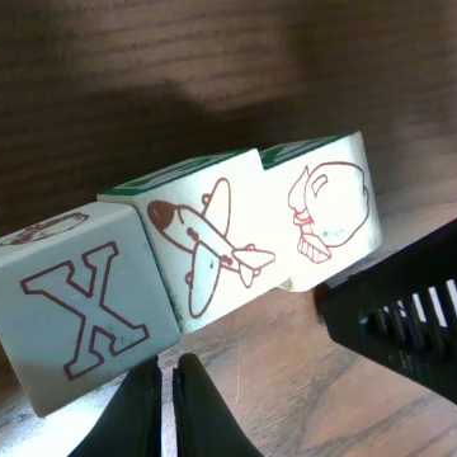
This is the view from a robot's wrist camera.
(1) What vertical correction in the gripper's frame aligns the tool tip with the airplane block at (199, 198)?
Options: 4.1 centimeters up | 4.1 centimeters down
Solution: 4.1 centimeters up
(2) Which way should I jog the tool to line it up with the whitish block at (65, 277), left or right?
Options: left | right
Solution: left
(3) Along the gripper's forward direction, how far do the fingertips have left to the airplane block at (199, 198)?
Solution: 0.7 centimeters
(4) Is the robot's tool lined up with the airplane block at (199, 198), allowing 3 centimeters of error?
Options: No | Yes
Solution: No
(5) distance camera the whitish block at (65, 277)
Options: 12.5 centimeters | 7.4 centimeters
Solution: 7.4 centimeters
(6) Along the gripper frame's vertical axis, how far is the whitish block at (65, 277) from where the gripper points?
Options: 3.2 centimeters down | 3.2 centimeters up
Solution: 3.2 centimeters up
